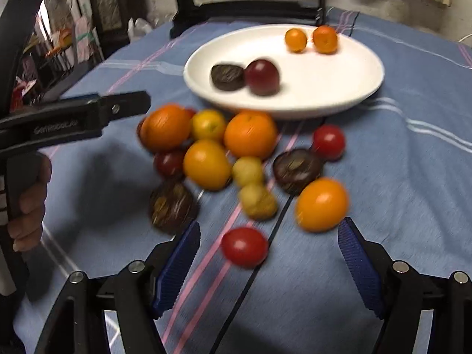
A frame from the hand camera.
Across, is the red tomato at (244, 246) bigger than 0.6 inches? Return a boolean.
True

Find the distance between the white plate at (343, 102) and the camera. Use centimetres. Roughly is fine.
Close to 19 centimetres.

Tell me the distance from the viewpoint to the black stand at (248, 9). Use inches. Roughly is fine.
That's 17 inches.

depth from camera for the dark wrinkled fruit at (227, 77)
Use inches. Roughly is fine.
Around 10 inches.

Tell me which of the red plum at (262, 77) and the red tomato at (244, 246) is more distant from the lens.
The red plum lies farther out.

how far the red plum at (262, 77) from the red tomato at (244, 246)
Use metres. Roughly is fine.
About 0.17 metres.

